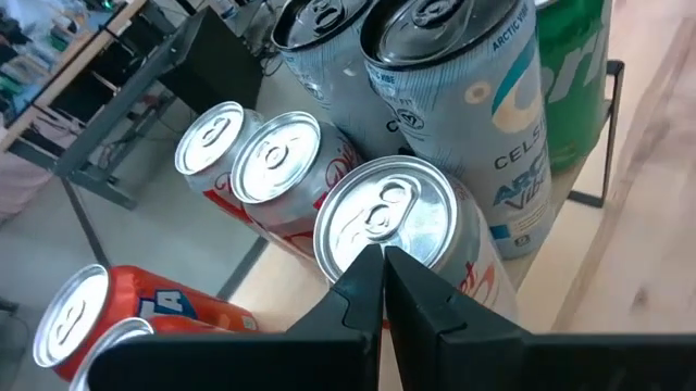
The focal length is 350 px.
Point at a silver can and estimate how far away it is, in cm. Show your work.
Location: (399, 205)
Edges: (322, 209), (493, 244)
Span in the image = √((493 - 322)² + (244 - 209)²) = 175 px
True span ≈ 6.7 cm
Distance = focal length × true span / span in the image = 350 × 6.7 / 175 = 13.4 cm
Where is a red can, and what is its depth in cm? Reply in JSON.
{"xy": [104, 297], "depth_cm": 18.2}
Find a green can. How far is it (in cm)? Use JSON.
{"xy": [571, 20], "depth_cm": 13.9}
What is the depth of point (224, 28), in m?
2.358
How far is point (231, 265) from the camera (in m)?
1.780
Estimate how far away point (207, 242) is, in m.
1.955
